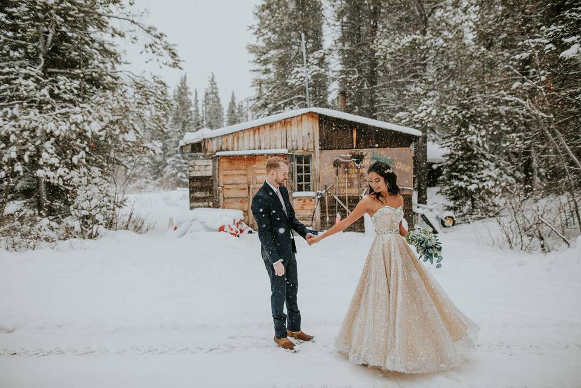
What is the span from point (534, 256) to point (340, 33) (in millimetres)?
14264

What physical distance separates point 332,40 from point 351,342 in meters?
16.7

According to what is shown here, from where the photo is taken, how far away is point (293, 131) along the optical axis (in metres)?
10.9

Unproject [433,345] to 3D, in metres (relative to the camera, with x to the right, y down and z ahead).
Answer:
(1.27, 1.34, 2.68)

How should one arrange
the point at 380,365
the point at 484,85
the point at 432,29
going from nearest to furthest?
the point at 380,365 < the point at 484,85 < the point at 432,29

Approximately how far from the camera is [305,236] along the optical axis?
354 cm

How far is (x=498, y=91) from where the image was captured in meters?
9.81

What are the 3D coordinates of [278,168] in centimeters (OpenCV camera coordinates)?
(-13, -28, 332)

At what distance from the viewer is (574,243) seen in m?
6.50

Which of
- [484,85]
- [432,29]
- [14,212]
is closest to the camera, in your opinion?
[14,212]

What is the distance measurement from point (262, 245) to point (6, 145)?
8471mm

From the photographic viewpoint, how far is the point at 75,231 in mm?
8242

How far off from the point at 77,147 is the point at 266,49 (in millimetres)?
11579

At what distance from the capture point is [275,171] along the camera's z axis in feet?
11.0

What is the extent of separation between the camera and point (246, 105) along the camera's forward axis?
1988 centimetres

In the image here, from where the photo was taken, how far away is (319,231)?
10656 millimetres

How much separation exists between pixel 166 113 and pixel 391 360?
34.0 ft

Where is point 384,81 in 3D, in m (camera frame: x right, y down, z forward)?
(5.73, -6.84, 18.47)

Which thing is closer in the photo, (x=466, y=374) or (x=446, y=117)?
(x=466, y=374)

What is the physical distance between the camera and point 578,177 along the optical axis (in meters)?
7.42

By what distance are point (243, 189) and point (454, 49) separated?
938 centimetres

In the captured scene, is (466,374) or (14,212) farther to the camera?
(14,212)

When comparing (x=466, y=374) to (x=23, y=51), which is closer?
(x=466, y=374)
